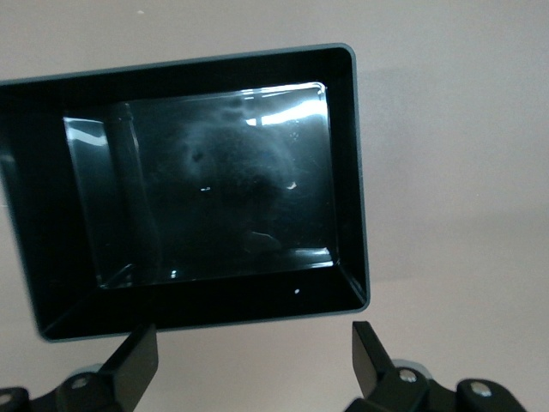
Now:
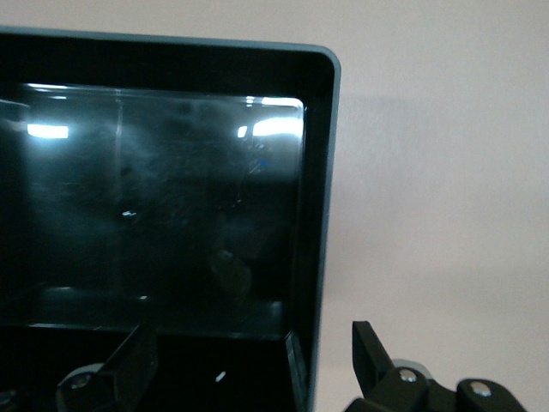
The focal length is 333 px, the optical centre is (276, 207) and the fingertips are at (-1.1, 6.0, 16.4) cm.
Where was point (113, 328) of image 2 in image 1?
[207, 278]
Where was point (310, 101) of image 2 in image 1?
[330, 82]
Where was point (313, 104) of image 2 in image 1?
[333, 84]
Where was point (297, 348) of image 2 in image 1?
[347, 270]
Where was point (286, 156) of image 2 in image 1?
[317, 126]
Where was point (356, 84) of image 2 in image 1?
[361, 63]
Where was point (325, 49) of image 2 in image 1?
[343, 44]
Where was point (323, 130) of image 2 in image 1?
[346, 103]
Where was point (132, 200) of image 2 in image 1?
[207, 178]
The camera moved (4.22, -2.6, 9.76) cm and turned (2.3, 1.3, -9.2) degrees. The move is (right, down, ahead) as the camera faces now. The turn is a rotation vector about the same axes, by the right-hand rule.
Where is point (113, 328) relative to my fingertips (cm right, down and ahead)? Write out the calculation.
Same point in image 1: (207, 278)
Lens distortion: small
With the camera's turn undone = (207, 278) rotated by (-2.3, -1.3, 9.2) degrees = (187, 280)
Parallax in x = 187 - 113 = 74 px
Pixels from centre = 187 - 276 = -89 px
Depth = (focal length · move right - pixels from centre · move ahead) / parallax = (333 · 4.22 - (-89) · 9.76) / 74 = (1405.26 - (-868.64)) / 74 = 2273.9 / 74 = 30.7 cm
Right of the camera ≈ -15.2 cm
Down from the camera ≈ 11.3 cm
From the fingertips = (right, down, depth) - fingertips = (-15.2, 11.3, 30.7) - (-1.1, 6.0, 16.4) = (-14.1, 5.3, 14.3) cm
Between the fingers? no
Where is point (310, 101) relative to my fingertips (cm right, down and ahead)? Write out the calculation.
Same point in image 1: (330, 82)
Lens distortion: small
With the camera's turn undone = (330, 82) rotated by (-2.3, -1.3, 9.2) degrees = (339, 107)
Parallax in x = 339 - 310 = 29 px
Pixels from centre = 339 - 276 = 63 px
Depth = (focal length · move right - pixels from centre · move ahead) / parallax = (333 · 4.22 - 63 · 9.76) / 29 = (1405.26 - 614.88) / 29 = 790.38 / 29 = 27.3 cm
Right of the camera = (x - centre x) · depth / focal length = (310 - 276) · 27.3 / 333 = 2.8 cm
Down from the camera = (y - centre y) · depth / focal length = (101 - 207) · 27.3 / 333 = -8.7 cm
From the fingertips = (right, down, depth) - fingertips = (2.8, -8.7, 27.3) - (-1.1, 6.0, 16.4) = (3.9, -14.7, 10.9) cm
Between the fingers? no
